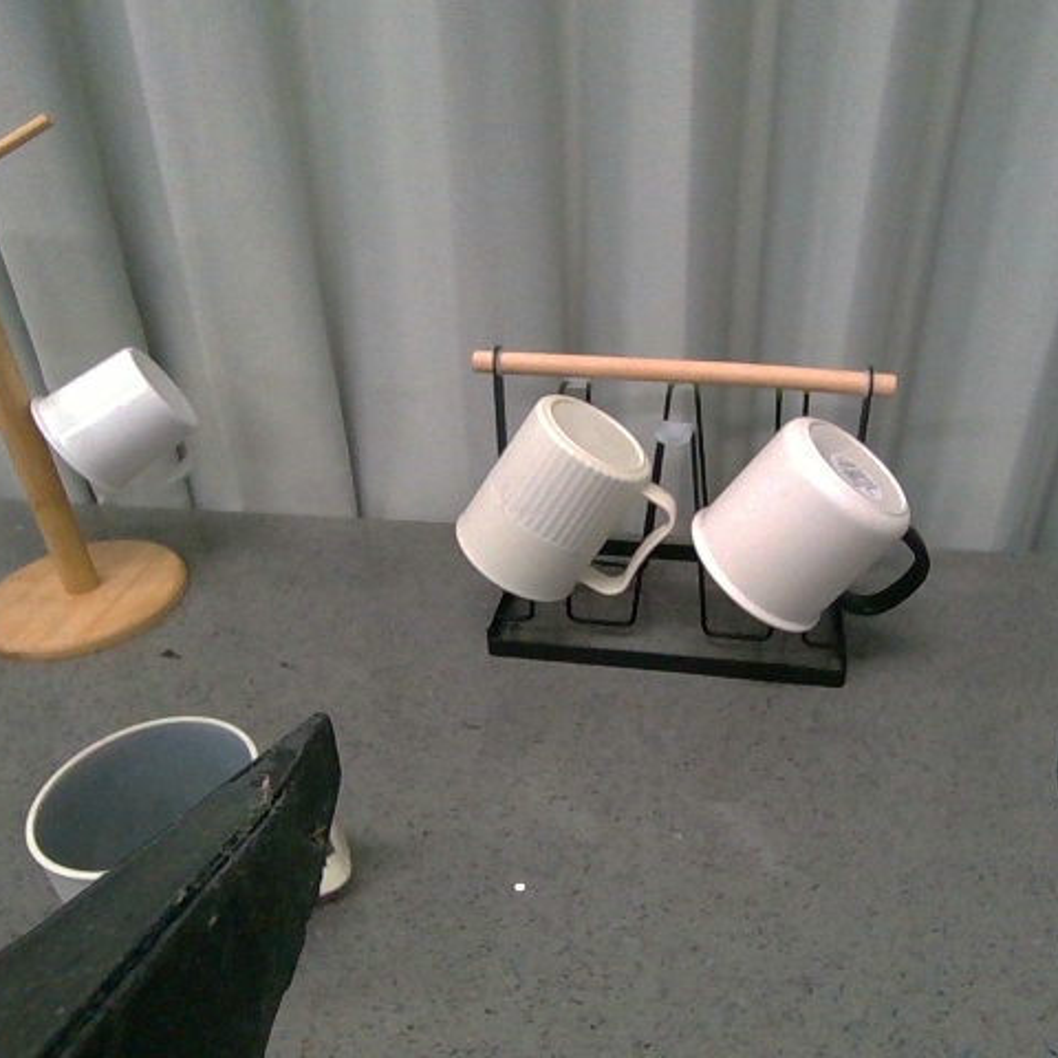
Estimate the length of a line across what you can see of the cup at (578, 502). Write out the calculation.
Real size ~ 11.5 cm
Edges: (514, 594), (628, 432)
Apparent size = sqrt((628 - 514)**2 + (594 - 432)**2) = 198 px
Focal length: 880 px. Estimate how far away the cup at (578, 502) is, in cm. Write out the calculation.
Depth = focal length * real size / apparent size = 880 * 11.5 / 198 = 51.1 cm
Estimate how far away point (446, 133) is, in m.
0.550
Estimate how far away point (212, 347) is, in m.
0.633
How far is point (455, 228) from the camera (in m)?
0.582
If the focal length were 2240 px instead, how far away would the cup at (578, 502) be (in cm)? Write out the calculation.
Depth = focal length * real size / apparent size = 2240 * 11.5 / 198 = 130.1 cm
